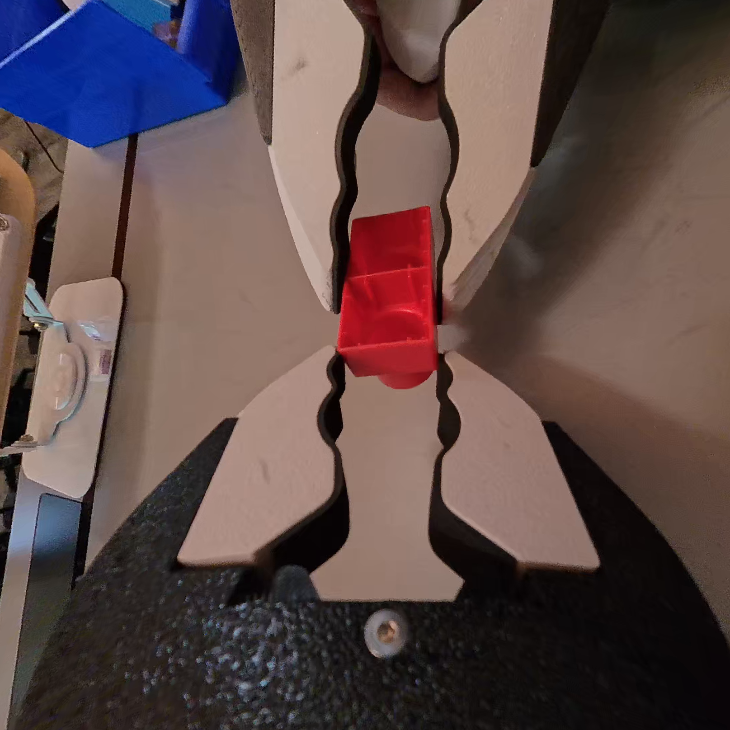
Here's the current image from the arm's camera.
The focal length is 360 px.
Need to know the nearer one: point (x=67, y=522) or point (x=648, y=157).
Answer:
Point (x=648, y=157)
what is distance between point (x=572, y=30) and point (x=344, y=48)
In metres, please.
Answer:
Roughly 0.060 m
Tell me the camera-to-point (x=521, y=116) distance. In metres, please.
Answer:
Roughly 0.103 m
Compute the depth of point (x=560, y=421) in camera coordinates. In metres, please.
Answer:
Roughly 0.165 m
